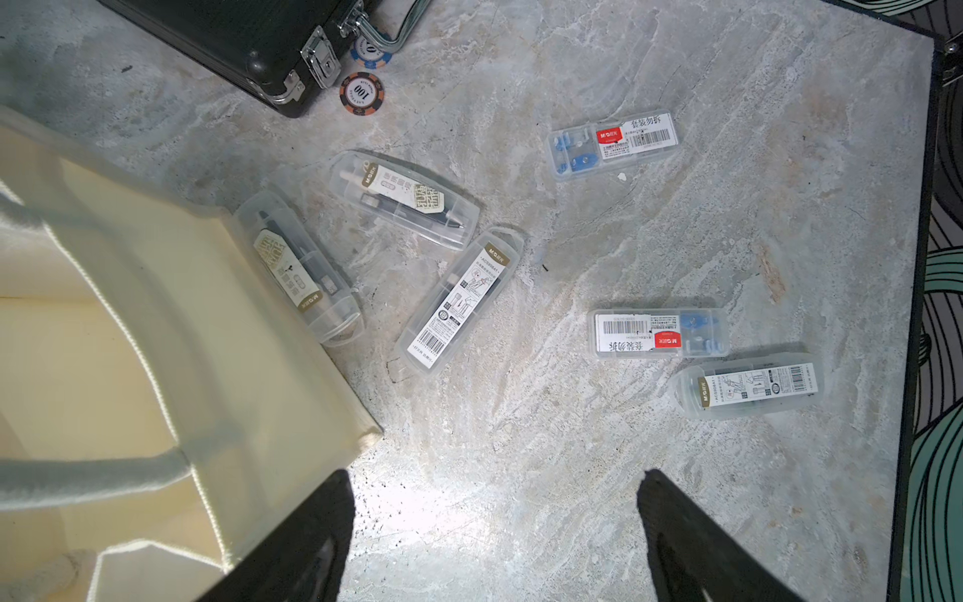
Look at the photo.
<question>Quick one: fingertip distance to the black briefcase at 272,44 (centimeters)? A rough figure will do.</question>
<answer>Close to 32 cm.</answer>
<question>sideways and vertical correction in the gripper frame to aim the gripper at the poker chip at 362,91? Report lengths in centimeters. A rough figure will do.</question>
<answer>You'd move 12 cm left and 11 cm up.</answer>
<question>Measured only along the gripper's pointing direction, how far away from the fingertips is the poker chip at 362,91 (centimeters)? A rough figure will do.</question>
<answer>Roughly 31 cm.</answer>
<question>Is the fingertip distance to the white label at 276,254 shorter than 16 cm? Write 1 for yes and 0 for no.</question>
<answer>0</answer>
